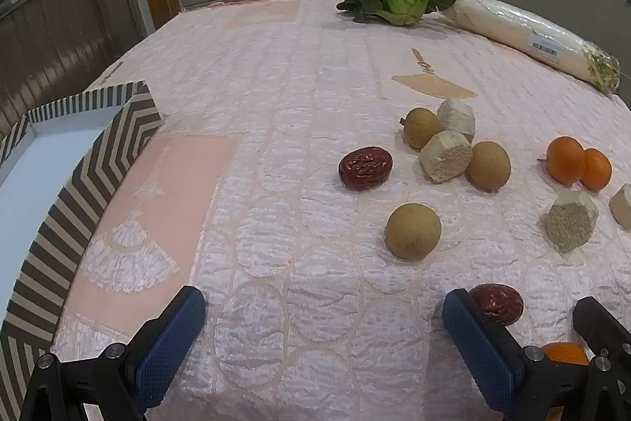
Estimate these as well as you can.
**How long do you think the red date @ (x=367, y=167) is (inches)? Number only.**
1.1

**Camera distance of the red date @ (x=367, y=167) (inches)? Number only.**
5.5

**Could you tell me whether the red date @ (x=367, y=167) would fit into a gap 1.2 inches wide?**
yes

